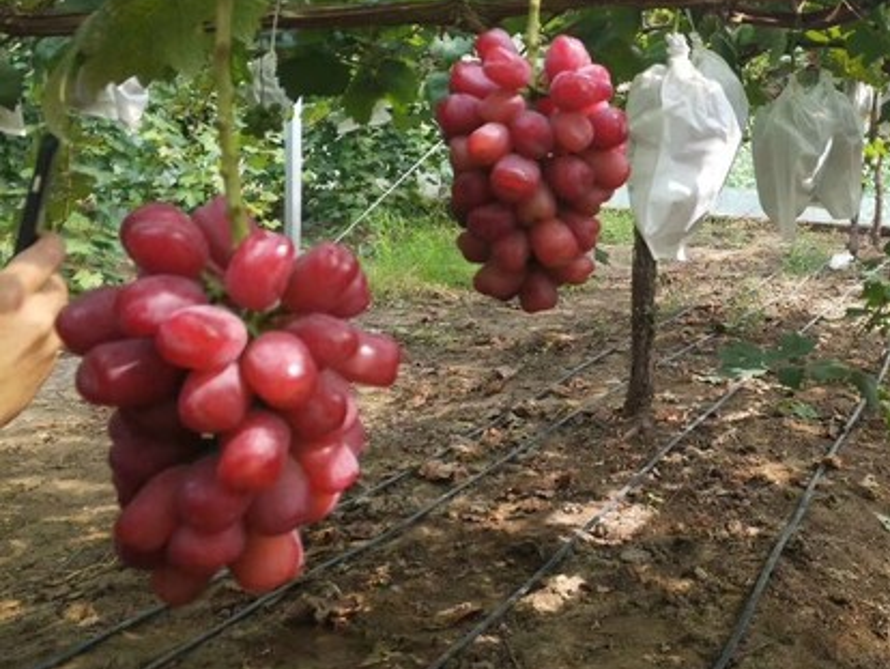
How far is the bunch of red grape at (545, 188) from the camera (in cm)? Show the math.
Opposite edges: (498, 29), (541, 311)
Actual size ≈ 33.0 cm
Size in the image = √((541 - 498)² + (311 - 29)²) = 285 px
Focal length ≈ 1110 px
Depth = focal length · actual size / size in the image = 1110 · 33.0 / 285 = 128.5 cm
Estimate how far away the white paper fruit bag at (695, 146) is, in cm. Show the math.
Opposite edges: (720, 56), (641, 237)
Actual size ≈ 33.7 cm
Size in the image = √((720 - 641)² + (237 - 56)²) = 197 px
Depth = focal length · actual size / size in the image = 1110 · 33.7 / 197 = 189.9 cm
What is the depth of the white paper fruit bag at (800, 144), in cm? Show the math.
Opposite edges: (792, 73), (792, 233)
Actual size ≈ 36.9 cm
Size in the image = 233 - 73 = 160 px
Depth = focal length · actual size / size in the image = 1110 · 36.9 / 160 = 256.0 cm
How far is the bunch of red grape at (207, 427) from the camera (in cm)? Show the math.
Opposite edges: (171, 205), (174, 606)
Actual size ≈ 27.2 cm
Size in the image = √((174 - 171)² + (606 - 205)²) = 401 px
Depth = focal length · actual size / size in the image = 1110 · 27.2 / 401 = 75.3 cm
